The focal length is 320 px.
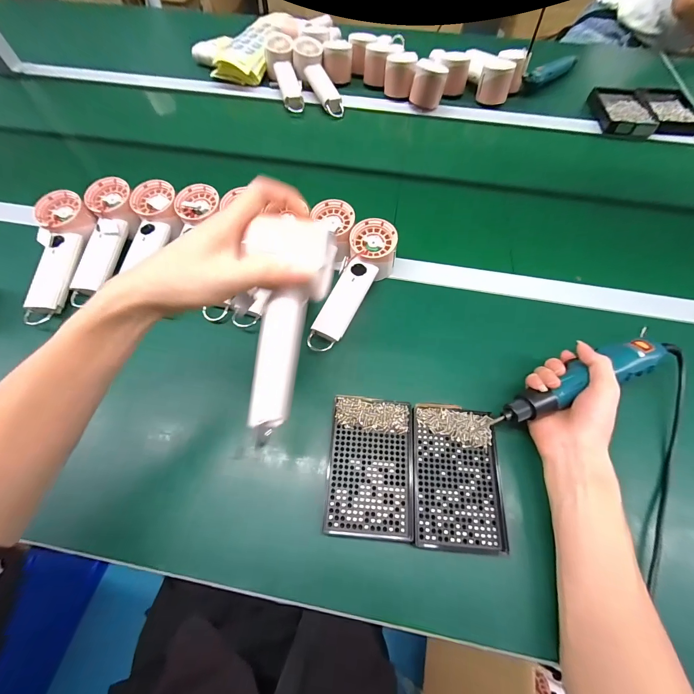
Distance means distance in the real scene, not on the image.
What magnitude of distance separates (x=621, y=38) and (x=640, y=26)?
0.042 metres

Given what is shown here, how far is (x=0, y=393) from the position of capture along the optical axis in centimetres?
21.7

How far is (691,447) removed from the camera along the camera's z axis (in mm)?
578

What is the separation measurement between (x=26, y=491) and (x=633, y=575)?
0.482 metres

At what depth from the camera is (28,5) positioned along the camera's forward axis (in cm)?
101.7

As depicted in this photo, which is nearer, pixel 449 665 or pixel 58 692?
pixel 449 665

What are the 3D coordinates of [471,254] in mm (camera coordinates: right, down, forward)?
(219, -161, 557)

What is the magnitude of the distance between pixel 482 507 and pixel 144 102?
119.5 cm

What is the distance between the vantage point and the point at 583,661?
0.253 metres

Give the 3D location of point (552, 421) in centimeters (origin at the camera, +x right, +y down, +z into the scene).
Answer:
(20.9, 7.6, 32.2)

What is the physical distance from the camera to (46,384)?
0.722 ft

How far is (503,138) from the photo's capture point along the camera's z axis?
2.182 feet

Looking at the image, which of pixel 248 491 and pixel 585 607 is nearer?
pixel 585 607

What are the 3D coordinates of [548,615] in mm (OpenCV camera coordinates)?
(184, 245, 290)

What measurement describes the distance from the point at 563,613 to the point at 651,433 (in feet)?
0.847

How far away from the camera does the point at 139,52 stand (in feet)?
4.117

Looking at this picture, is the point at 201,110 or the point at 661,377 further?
the point at 201,110

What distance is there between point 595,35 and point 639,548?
4.487ft

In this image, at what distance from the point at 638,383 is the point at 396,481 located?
357 mm

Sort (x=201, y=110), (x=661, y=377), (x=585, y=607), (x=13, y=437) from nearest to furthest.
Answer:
1. (x=13, y=437)
2. (x=585, y=607)
3. (x=661, y=377)
4. (x=201, y=110)

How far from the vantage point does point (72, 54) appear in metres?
1.136

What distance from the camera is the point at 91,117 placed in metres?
0.878

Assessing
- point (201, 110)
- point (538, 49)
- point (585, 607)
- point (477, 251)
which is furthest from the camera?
point (538, 49)
